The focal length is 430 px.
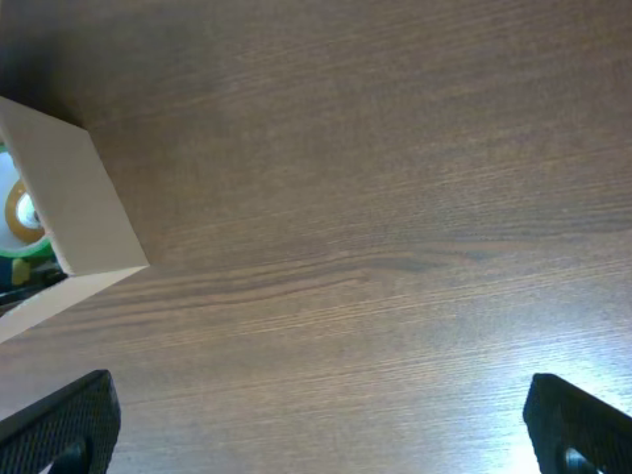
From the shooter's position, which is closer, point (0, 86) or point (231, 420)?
point (231, 420)

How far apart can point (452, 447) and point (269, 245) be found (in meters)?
0.22

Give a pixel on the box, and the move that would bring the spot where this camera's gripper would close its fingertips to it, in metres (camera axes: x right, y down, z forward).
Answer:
(73, 198), offset (-0.183, -0.063, 0.226)

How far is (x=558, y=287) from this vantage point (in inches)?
13.14

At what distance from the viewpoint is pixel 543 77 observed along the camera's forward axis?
338 millimetres

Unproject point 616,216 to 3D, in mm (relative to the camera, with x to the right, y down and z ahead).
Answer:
(237, -16, 329)

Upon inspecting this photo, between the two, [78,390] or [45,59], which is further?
[45,59]

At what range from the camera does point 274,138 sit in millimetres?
364

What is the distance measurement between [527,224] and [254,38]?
276 millimetres

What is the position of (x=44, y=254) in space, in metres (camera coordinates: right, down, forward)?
(-0.229, 0.015, 0.362)

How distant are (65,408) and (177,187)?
31.6cm

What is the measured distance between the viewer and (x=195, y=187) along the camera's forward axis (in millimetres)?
372

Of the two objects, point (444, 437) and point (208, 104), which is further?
point (208, 104)

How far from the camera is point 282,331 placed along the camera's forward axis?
36.1 cm

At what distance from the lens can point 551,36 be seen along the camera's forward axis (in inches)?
13.30

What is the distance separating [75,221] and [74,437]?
0.27m

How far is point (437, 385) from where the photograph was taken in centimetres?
34.4

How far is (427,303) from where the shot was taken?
346 millimetres
